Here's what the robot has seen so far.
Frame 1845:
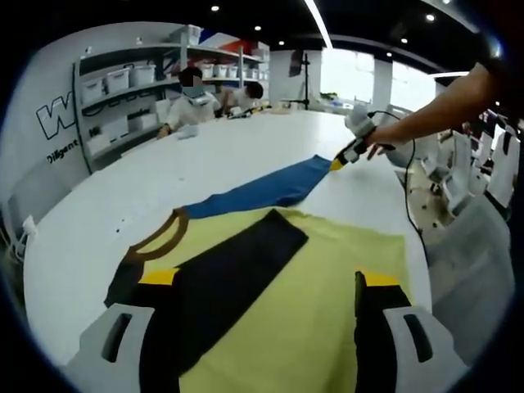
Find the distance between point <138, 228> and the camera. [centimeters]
around 27.9 centimeters
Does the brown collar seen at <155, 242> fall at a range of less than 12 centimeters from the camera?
no
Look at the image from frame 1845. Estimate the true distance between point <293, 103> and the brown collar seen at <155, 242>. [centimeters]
around 190.1 centimeters
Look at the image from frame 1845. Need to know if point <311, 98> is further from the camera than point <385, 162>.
yes
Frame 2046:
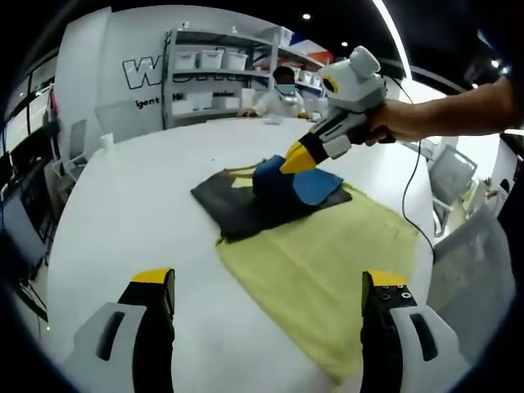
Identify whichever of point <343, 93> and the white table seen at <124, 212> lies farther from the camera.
the white table seen at <124, 212>
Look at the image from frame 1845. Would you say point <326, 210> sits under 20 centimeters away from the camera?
no
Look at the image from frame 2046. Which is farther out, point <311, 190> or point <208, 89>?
point <208, 89>
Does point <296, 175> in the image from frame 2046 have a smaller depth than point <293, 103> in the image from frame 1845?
yes
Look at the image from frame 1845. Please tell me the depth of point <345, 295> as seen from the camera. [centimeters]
around 18.0 centimeters
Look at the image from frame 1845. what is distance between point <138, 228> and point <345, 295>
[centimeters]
around 37.7 centimeters
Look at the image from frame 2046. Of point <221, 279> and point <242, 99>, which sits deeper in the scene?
point <242, 99>
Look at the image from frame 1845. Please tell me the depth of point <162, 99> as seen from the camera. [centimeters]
around 214.4 centimeters
